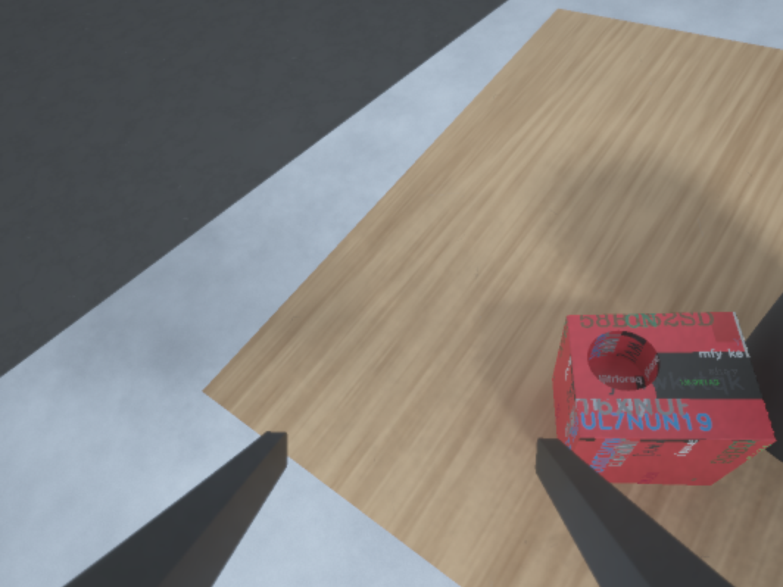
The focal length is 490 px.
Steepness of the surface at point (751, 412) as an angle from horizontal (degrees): 0
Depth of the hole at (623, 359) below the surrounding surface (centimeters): 2.3
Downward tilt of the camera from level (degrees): 52
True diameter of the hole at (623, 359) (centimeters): 3.0
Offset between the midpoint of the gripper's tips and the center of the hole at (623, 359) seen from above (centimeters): 10.2
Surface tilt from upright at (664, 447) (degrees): 0
